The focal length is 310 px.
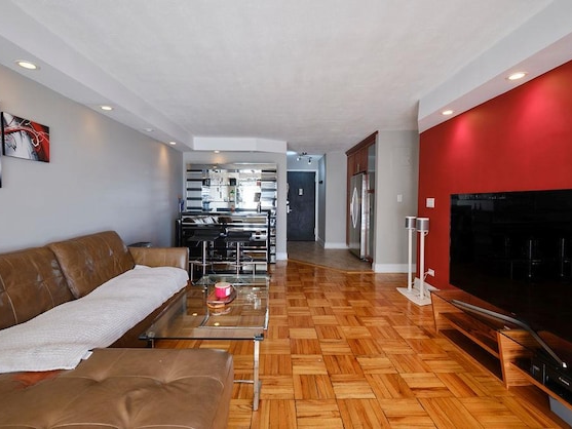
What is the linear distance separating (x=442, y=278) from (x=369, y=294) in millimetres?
892

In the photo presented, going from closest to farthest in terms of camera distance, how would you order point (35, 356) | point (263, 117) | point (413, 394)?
point (35, 356) < point (413, 394) < point (263, 117)

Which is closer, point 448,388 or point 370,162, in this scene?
point 448,388

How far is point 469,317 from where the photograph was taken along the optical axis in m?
2.55

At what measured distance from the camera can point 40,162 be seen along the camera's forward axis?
246 centimetres

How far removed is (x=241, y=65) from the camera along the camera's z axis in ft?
8.55

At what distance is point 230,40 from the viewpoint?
221 centimetres

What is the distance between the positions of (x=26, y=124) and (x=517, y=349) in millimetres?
3749

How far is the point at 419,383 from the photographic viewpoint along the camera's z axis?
6.80ft

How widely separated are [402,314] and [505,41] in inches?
101

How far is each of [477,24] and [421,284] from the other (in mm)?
2765

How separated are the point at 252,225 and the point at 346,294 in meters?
2.14

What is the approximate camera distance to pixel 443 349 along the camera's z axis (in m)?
2.56

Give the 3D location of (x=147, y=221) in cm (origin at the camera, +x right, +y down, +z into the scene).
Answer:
(-200, 10, 441)

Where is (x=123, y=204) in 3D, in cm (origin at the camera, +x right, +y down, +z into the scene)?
(-198, -12, 372)

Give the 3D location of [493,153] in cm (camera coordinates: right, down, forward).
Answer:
(184, -54, 275)

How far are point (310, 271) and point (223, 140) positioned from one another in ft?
9.61

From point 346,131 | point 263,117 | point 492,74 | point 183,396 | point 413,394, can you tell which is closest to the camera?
point 183,396

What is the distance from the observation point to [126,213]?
3.81m

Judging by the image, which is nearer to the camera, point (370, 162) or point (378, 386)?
point (378, 386)

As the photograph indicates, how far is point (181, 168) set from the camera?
605 cm

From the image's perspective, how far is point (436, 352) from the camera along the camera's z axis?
2.51 meters

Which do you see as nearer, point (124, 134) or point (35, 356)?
point (35, 356)
